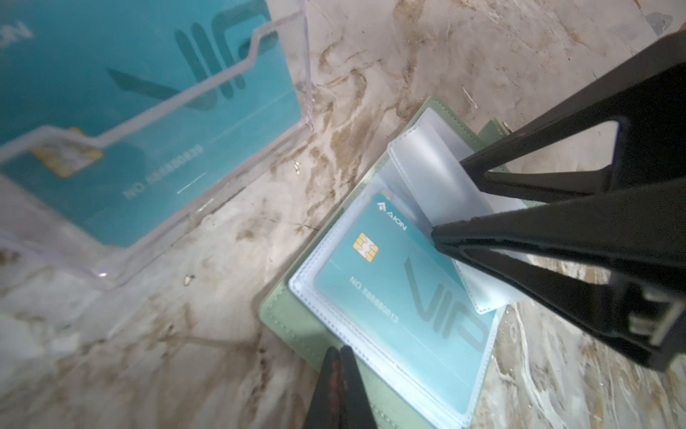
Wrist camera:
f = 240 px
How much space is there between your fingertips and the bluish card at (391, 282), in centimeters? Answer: 4.0
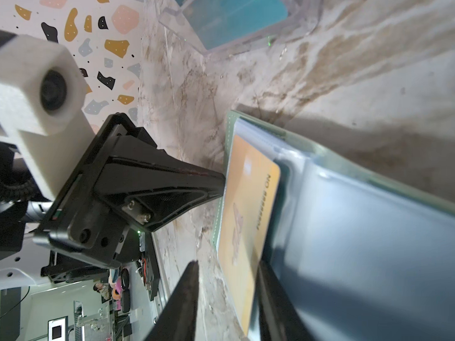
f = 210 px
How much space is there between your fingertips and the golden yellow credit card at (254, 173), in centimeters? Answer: 4.3
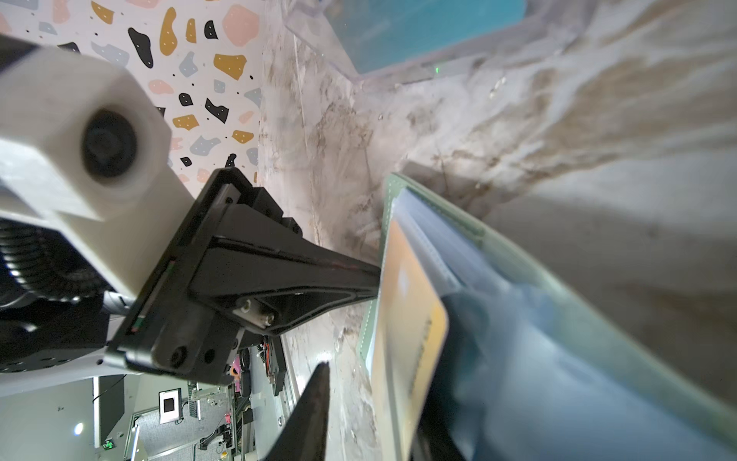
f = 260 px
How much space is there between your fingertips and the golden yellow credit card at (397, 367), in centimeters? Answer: 2.0
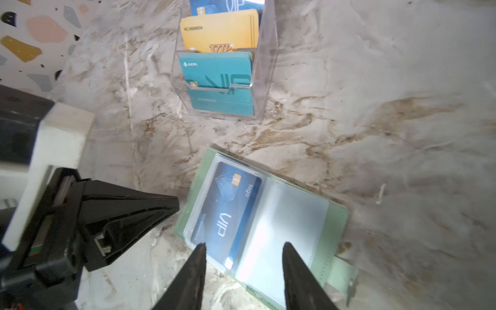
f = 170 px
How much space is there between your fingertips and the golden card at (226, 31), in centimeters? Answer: 18.6
